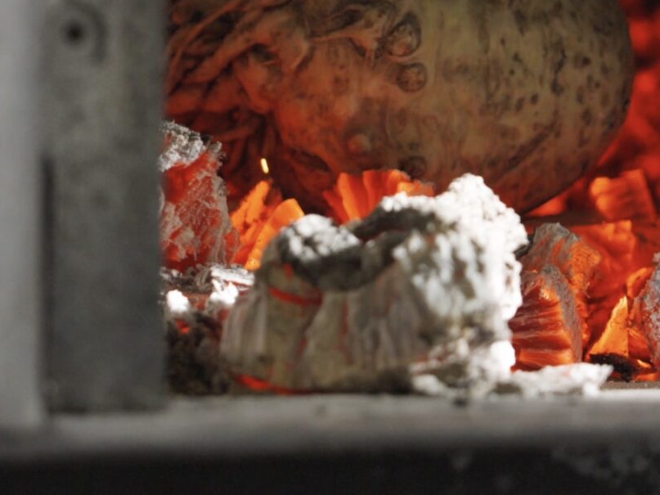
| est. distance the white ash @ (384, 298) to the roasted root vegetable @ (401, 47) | 202 mm. |
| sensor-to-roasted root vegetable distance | 603 mm. |
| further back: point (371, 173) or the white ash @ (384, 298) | Point (371, 173). |
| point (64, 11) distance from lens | 385 mm. |
